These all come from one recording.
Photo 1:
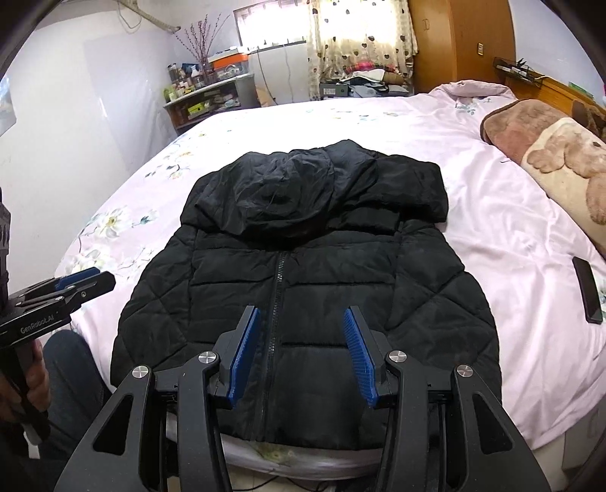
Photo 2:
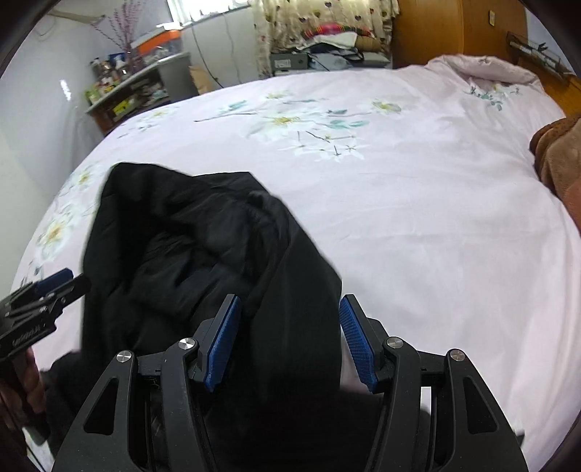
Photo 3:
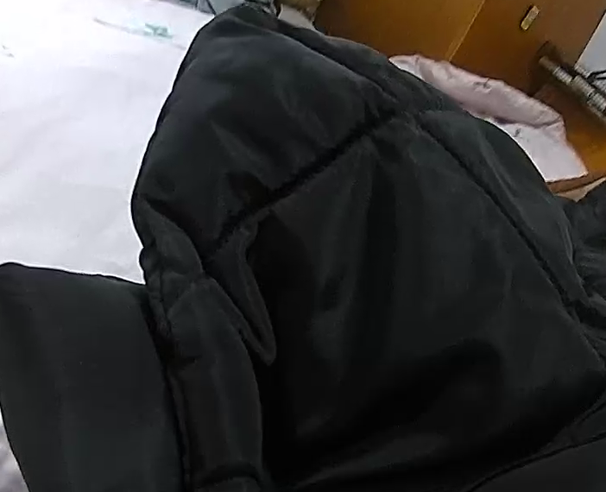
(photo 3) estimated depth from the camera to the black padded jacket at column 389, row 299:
130 millimeters
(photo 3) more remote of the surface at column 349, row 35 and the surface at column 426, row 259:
the surface at column 349, row 35
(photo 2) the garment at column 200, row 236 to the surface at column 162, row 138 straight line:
437 millimeters
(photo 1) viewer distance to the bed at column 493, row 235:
300 millimeters
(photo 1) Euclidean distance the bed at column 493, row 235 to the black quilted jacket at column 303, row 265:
330 millimeters
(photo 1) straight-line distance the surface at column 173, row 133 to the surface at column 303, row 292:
2062 millimeters
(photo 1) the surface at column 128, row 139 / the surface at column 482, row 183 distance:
1919 millimeters
